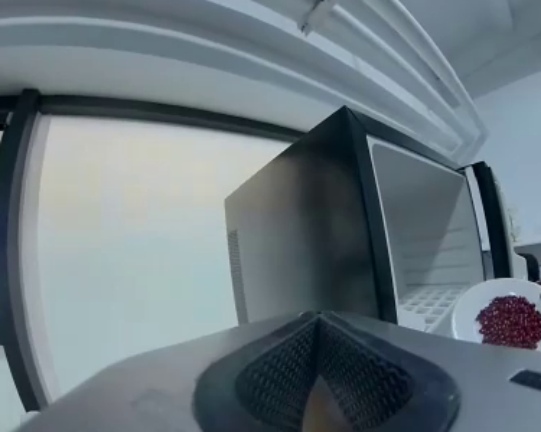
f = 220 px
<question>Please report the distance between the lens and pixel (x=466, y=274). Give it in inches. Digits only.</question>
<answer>13.5</answer>
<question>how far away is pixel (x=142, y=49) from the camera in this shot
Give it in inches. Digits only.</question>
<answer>24.1</answer>
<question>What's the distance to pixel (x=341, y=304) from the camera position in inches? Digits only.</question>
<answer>6.8</answer>
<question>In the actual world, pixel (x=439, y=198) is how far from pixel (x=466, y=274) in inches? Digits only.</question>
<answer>7.2</answer>
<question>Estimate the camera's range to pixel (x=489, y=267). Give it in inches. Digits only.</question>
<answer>12.3</answer>
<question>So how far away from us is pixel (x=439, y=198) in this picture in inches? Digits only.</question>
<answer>15.5</answer>
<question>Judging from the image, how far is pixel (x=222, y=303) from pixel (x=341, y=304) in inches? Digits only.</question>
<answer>32.3</answer>
